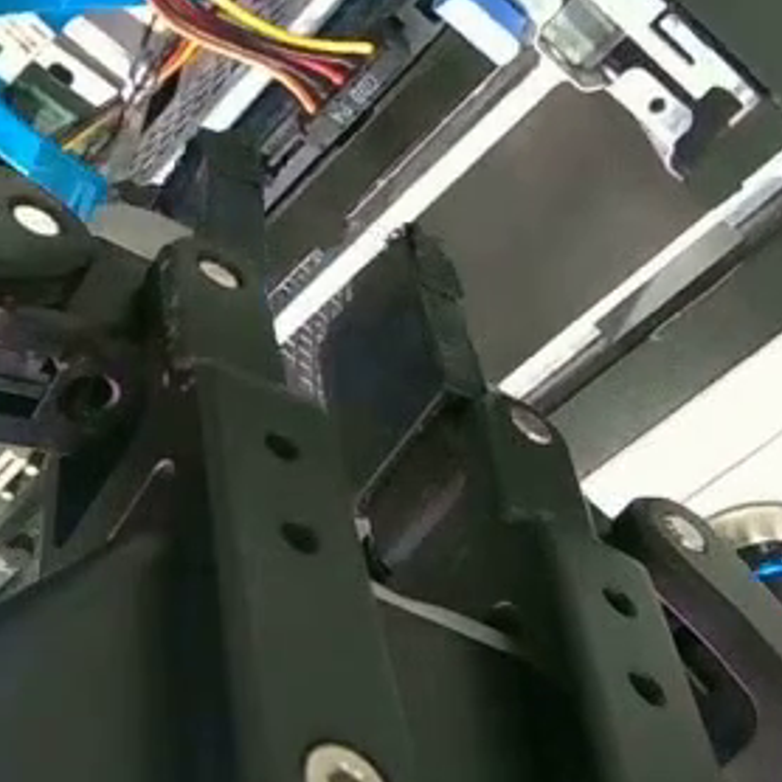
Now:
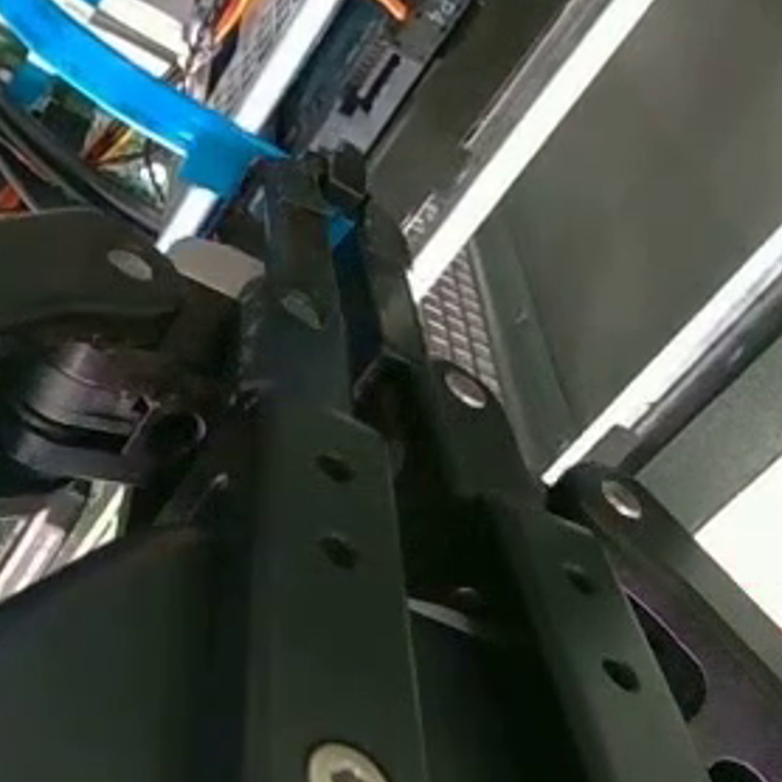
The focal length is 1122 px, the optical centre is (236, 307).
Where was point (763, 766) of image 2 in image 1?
on the gripper
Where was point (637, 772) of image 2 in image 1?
on the gripper
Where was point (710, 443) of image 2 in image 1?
hidden
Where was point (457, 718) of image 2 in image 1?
on the gripper
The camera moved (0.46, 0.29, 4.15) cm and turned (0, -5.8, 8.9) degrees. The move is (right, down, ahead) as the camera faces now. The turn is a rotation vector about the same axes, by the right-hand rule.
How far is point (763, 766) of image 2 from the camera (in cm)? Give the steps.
Same point in image 1: it moves with the camera, so can't triangulate
Estimated depth ≈ 9.8 cm
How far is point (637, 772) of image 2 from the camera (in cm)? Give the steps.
Same point in image 1: it moves with the camera, so can't triangulate
Estimated depth ≈ 7.4 cm
